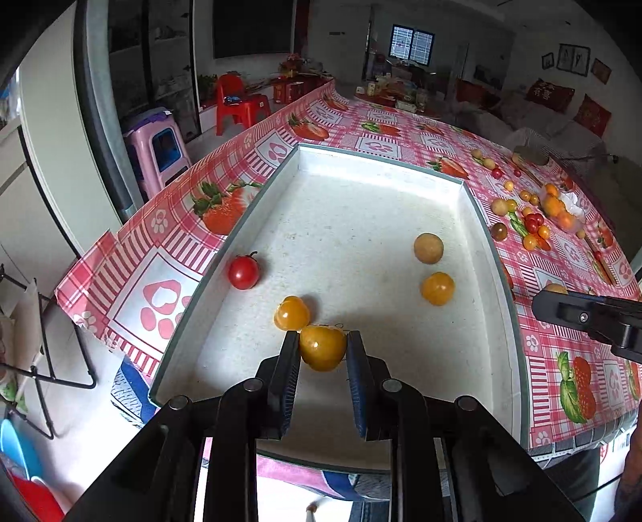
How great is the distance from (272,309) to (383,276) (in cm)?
8.7

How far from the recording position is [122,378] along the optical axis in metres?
0.115

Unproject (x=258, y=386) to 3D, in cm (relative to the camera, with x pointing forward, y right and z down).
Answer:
(7.7, -2.2, 3.9)

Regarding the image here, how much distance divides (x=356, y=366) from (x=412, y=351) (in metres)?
0.077

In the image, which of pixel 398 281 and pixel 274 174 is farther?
pixel 274 174

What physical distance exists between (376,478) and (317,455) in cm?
3.6

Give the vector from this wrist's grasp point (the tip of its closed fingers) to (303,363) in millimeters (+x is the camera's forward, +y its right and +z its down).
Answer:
(10, -12, 18)

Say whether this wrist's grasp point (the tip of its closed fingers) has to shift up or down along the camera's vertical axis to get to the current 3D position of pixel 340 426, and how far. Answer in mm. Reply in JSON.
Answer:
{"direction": "down", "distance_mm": 49}

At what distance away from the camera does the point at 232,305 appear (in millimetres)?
162

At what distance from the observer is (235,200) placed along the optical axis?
8.88 inches

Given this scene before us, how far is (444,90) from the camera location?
3.123m

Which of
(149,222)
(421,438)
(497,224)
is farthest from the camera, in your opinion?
(497,224)

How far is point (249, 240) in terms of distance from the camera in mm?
191

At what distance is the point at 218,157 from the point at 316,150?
122 mm

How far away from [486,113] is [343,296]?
9.395ft

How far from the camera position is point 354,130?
0.419 m

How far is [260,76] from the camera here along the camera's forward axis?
2.219 meters

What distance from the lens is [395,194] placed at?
0.268 metres

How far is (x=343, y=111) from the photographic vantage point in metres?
0.509

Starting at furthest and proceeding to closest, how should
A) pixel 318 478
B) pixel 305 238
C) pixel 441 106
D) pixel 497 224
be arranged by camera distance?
pixel 441 106
pixel 497 224
pixel 305 238
pixel 318 478

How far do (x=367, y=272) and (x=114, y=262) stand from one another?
18.3cm

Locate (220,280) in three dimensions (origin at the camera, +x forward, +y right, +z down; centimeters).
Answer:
(15.5, -6.8, 0.4)

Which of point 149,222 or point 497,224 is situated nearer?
point 149,222

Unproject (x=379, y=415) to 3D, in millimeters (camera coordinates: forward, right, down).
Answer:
(70, 18, 46)

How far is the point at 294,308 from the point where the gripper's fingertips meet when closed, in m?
0.026

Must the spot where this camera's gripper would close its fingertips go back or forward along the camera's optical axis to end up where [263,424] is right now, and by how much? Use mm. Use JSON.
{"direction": "back", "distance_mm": 63}

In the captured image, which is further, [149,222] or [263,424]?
[149,222]
